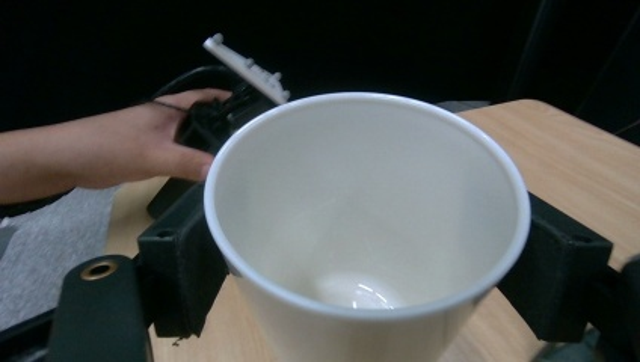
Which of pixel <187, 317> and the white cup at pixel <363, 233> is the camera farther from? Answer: The white cup at pixel <363, 233>
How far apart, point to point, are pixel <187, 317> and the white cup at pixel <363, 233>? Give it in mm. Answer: About 81 mm
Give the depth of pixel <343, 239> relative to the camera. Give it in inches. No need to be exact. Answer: About 5 in
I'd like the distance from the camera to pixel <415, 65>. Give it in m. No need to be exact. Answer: About 1.16 m
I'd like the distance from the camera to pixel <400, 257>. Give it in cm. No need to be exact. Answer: About 13 cm
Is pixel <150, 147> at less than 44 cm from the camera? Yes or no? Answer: Yes
